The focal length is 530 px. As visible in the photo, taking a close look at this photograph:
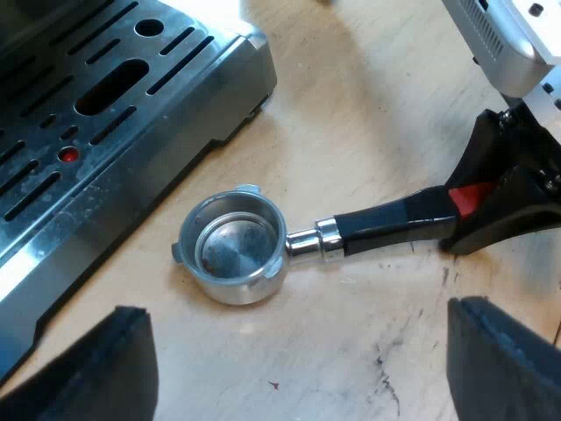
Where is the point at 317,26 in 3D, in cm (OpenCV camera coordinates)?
(2.6, -17.1, 46.3)

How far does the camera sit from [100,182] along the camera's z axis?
28.6cm

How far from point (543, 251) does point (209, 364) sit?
0.22 meters

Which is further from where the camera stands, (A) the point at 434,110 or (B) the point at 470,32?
(A) the point at 434,110

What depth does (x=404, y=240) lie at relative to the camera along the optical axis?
1.031 feet

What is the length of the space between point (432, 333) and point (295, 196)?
0.407 ft

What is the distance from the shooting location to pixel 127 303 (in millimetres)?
307

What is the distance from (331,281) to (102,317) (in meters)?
0.13

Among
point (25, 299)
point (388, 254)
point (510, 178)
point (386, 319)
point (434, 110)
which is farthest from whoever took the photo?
point (434, 110)

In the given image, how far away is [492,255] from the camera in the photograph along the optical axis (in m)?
0.34

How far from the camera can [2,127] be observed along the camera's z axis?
30.1cm

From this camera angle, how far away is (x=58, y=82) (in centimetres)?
32.3

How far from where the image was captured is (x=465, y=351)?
0.11 metres

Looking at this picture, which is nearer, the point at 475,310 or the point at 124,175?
the point at 475,310

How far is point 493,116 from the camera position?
296 millimetres

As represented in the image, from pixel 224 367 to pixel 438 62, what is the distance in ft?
1.01

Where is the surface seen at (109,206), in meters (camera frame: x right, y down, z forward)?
(-0.096, -0.009, 0.288)
